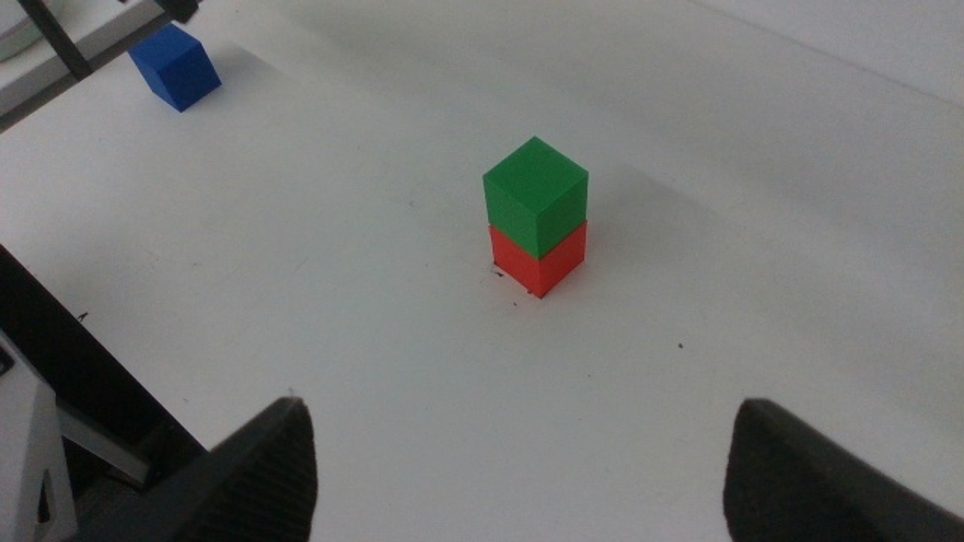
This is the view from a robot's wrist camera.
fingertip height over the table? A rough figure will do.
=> 13 inches
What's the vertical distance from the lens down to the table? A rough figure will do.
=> 17 inches
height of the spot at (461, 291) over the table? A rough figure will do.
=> 0 inches
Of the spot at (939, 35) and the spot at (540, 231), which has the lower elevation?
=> the spot at (939, 35)
